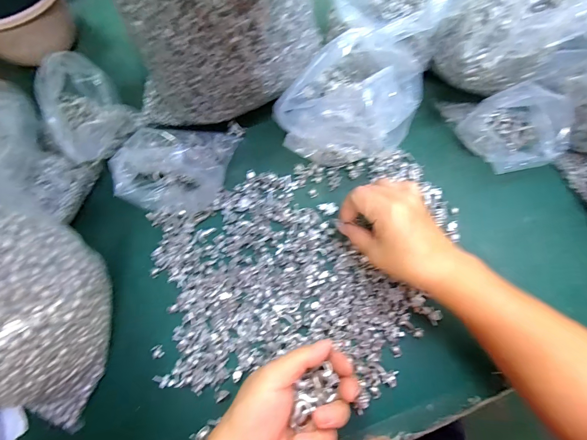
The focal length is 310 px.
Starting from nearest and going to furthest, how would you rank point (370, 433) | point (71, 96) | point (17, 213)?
point (17, 213) < point (370, 433) < point (71, 96)

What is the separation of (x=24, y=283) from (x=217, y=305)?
166mm

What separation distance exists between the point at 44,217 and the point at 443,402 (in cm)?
40.4

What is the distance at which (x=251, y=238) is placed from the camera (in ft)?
1.208

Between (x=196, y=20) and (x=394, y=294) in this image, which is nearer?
(x=196, y=20)

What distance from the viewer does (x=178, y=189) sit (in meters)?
0.384

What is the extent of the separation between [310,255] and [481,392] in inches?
8.72

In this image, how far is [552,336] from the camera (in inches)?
9.51

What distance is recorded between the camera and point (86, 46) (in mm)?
488

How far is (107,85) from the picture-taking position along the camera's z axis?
36.1 cm

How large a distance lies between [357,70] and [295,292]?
0.294 m

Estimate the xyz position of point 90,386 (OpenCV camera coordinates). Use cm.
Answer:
(-20.1, 16.4, 31.0)

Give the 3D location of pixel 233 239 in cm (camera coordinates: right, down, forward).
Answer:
(-7.0, 2.3, 36.7)

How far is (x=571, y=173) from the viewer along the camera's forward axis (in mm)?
393

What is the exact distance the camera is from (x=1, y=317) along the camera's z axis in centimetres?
22.1

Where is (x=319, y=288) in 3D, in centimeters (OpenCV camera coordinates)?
(2.9, 7.6, 35.0)

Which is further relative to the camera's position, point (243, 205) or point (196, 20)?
point (243, 205)

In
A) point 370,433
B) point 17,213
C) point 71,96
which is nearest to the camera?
point 17,213

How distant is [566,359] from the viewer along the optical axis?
233 millimetres

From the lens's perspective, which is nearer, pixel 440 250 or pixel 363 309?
pixel 440 250

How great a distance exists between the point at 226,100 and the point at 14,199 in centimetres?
21.4

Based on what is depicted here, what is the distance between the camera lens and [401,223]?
273mm

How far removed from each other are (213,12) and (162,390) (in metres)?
0.351
